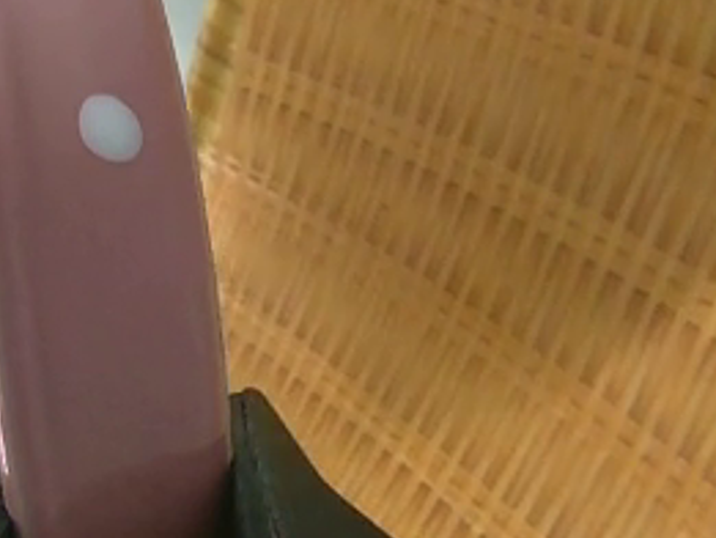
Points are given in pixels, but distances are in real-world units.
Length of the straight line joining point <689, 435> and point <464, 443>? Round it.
About 2 inches.
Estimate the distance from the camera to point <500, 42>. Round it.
About 9 inches.
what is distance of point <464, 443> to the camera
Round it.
About 10 inches.
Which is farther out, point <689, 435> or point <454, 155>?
Point <454, 155>.
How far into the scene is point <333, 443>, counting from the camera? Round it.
About 11 inches.
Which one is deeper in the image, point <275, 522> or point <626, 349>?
Point <626, 349>.
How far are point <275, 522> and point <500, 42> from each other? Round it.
About 6 inches.
